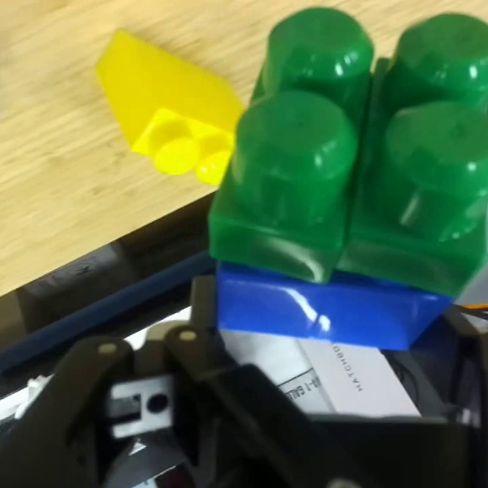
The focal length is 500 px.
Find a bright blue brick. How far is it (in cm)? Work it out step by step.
Location: (312, 308)
Edges: (218, 293), (434, 320)
Apparent size = √((434 - 218)² + (320 - 293)²) = 218 px
Physical size ≈ 5.9 cm
Depth = focal length · physical size / apparent size = 500 · 5.9 / 218 = 13.5 cm
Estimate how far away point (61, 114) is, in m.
0.33
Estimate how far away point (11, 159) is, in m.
0.34
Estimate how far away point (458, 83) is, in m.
0.11
